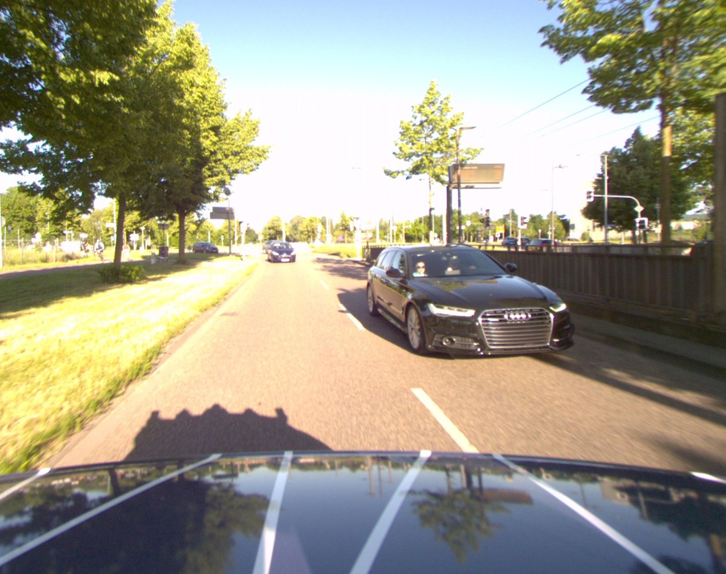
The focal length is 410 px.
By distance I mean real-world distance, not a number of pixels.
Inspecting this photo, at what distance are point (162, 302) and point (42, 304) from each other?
3.62 m

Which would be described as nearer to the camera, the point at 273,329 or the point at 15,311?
the point at 273,329

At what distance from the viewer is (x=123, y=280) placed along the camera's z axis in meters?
13.9

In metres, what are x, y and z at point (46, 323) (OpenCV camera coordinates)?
(-6.52, 0.78, 7.36)

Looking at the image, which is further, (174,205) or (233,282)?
(174,205)

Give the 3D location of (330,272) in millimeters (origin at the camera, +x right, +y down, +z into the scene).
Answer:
(-1830, -727, 20217)

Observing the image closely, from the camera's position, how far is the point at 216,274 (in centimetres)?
1734

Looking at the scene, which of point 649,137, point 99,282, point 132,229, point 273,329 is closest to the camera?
point 273,329

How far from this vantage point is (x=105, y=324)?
7120mm

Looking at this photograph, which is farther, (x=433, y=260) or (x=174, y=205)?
(x=174, y=205)

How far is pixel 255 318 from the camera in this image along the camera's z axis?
354 inches

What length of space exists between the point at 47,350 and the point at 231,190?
72.4 ft

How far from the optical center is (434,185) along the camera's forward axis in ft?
53.7

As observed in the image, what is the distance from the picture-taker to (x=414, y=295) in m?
6.31

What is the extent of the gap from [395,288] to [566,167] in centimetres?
2645

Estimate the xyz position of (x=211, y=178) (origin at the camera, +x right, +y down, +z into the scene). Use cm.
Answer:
(-1017, -715, 2490)

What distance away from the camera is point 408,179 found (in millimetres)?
16911

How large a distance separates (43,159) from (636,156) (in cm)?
5282

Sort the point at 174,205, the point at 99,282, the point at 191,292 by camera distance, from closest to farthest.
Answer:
the point at 191,292 → the point at 99,282 → the point at 174,205

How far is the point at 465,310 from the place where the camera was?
20.1ft

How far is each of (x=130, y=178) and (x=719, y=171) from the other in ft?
47.3

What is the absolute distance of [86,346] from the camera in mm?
5705

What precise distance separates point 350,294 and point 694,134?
16030 millimetres
